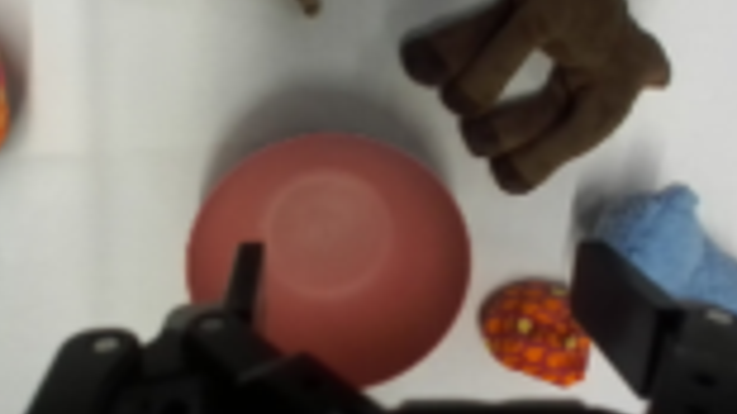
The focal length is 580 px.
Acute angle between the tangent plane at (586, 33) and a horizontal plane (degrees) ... 11 degrees
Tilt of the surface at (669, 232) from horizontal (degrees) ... 24 degrees
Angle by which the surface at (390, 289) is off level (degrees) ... 48 degrees
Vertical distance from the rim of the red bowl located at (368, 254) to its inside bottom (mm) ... 55 mm
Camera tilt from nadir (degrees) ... 21 degrees
